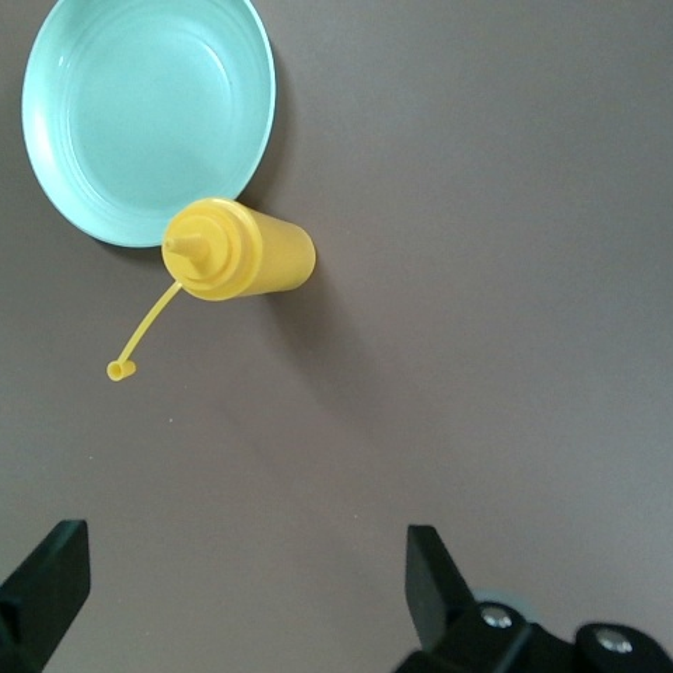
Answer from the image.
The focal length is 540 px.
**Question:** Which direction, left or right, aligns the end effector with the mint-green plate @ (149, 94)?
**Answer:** For the mint-green plate @ (149, 94), it's left.

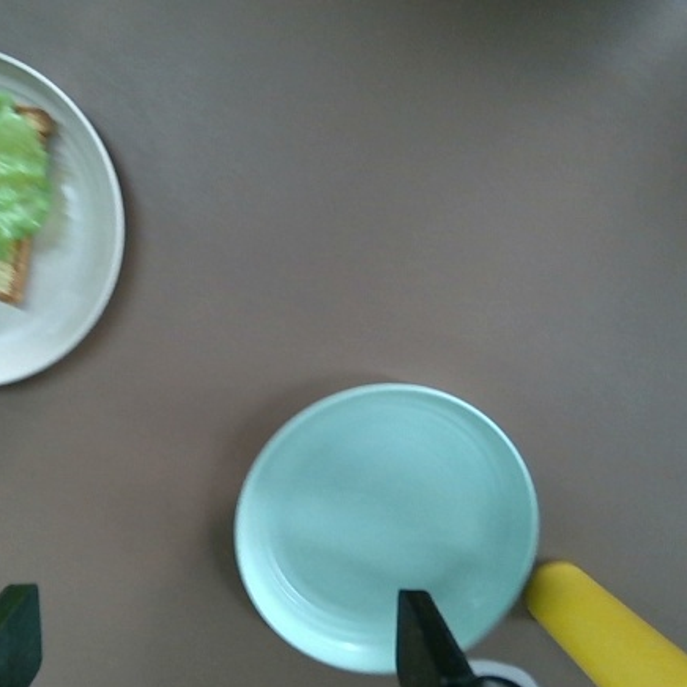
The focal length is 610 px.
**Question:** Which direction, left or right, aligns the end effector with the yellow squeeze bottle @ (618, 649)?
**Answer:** For the yellow squeeze bottle @ (618, 649), it's right.

